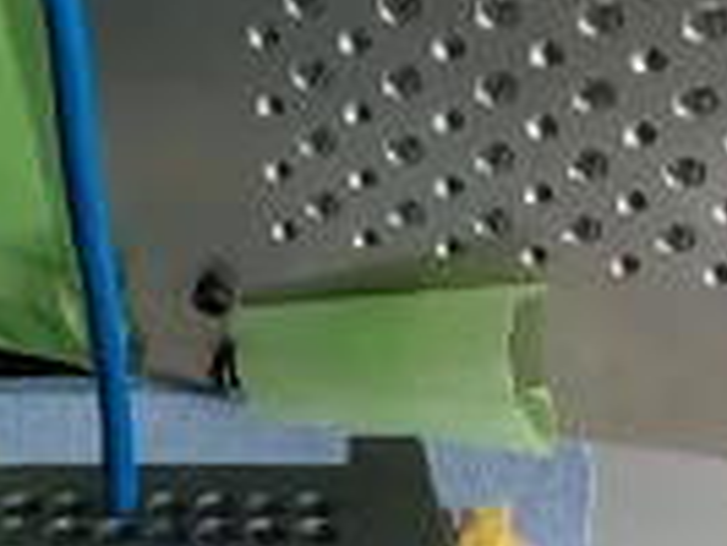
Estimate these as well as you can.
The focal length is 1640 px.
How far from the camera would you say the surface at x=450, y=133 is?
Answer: The depth of the surface at x=450, y=133 is 14.7 in.
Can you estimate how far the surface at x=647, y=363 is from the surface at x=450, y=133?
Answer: Measured point to point, the surface at x=450, y=133 and the surface at x=647, y=363 are 3.3 in apart.
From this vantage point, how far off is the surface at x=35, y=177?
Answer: Along the camera's viewing axis, the surface at x=35, y=177 is 16.1 in out.
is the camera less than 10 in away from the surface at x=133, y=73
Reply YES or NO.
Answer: NO.
